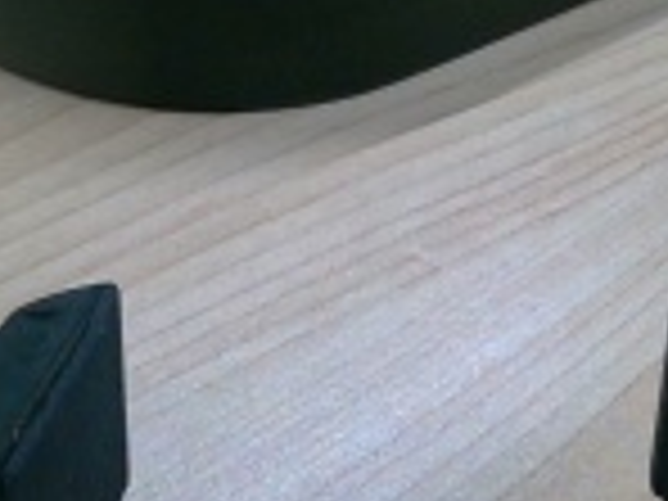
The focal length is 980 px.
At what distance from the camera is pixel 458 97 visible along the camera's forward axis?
0.682 ft

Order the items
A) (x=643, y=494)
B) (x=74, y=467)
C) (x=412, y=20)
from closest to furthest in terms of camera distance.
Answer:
(x=74, y=467)
(x=643, y=494)
(x=412, y=20)

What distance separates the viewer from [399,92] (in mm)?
207

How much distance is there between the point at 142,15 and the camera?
18.0cm

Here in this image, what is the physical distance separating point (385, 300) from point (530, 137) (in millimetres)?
55

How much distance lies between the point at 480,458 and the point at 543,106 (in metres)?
0.089

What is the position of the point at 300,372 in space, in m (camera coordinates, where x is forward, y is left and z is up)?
(0.156, 0.006, -0.020)

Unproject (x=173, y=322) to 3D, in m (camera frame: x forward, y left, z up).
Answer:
(0.160, 0.026, -0.012)

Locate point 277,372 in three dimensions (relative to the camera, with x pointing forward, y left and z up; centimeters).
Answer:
(15.5, 0.9, -1.9)

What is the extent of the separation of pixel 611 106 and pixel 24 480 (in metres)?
0.168

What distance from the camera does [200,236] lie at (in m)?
0.174

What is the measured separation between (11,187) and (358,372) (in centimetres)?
7.3

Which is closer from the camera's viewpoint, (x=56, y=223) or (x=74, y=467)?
(x=74, y=467)

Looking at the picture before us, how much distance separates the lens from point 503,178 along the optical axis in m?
0.192

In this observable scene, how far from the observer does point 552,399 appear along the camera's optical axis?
6.18 inches

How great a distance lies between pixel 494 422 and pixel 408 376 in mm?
15

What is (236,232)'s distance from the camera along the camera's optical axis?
175mm

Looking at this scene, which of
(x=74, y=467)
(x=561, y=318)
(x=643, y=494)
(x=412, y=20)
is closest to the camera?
(x=74, y=467)

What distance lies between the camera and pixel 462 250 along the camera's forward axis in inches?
6.98

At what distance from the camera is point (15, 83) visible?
197 mm

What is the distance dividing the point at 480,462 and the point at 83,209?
83mm

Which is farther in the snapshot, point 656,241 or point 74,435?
point 656,241
